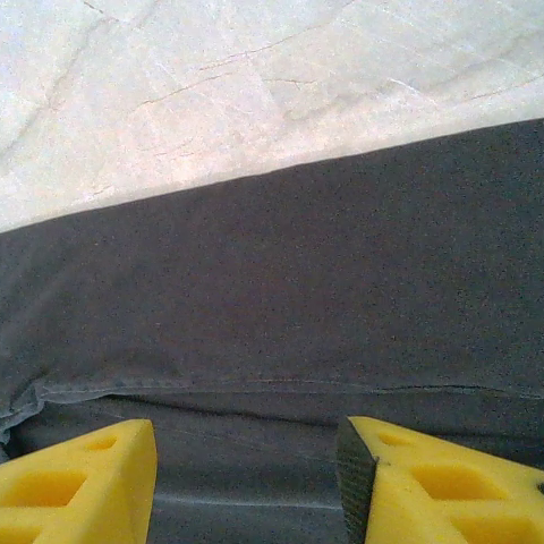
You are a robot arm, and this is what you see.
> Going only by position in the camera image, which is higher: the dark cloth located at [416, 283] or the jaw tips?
the dark cloth located at [416, 283]
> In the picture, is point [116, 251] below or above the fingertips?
above
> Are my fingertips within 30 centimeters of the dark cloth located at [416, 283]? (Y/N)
Y
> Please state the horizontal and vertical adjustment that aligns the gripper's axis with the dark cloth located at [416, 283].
right by 8.2 centimeters, then down by 2.5 centimeters
